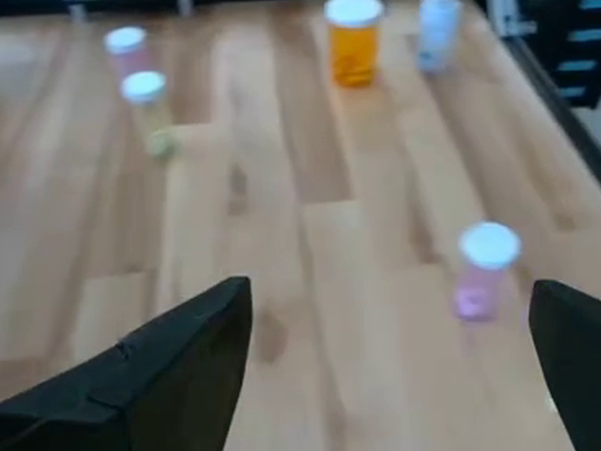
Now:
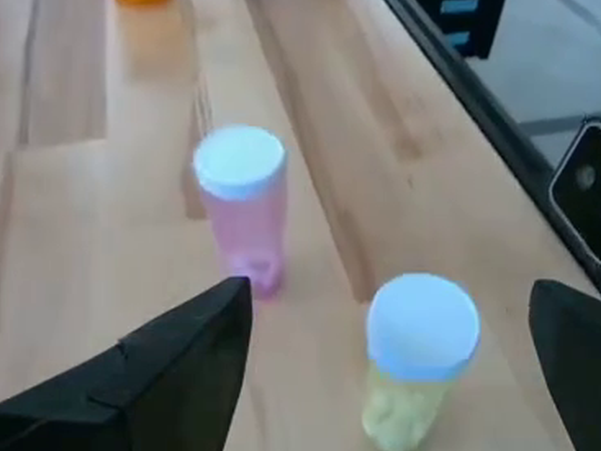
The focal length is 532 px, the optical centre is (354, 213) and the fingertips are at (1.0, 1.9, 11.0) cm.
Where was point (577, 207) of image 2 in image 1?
out of view
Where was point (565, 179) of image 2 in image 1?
out of view
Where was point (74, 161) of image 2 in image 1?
[339, 216]
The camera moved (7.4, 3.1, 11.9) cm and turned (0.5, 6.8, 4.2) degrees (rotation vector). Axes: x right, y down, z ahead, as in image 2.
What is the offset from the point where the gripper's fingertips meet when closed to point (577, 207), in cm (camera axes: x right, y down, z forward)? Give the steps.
In image 1: out of view, so can't triangulate
Depth ≈ 21.0 cm
Right of the camera = (x - centre x) × depth / focal length = (577 - 354) × 21.0 / 532 = 8.8 cm
Down from the camera = (y - centre y) × depth / focal length = (207 - 213) × 21.0 / 532 = -0.2 cm
Offset = (right, down, depth) - fingertips = (8.8, -0.2, 21.0) - (1.0, 1.9, 11.0) = (7.8, -2.1, 10.0) cm
If I closed now, would that point be between the fingertips? no
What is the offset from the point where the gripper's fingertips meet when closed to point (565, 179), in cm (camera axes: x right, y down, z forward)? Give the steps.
In image 1: out of view, so can't triangulate
Depth ≈ 21.4 cm
Right of the camera = (x - centre x) × depth / focal length = (565 - 354) × 21.4 / 532 = 8.5 cm
Down from the camera = (y - centre y) × depth / focal length = (179 - 213) × 21.4 / 532 = -1.4 cm
Offset = (right, down, depth) - fingertips = (8.5, -1.4, 21.4) - (1.0, 1.9, 11.0) = (7.5, -3.3, 10.4) cm
If I closed now, would that point be between the fingertips? no
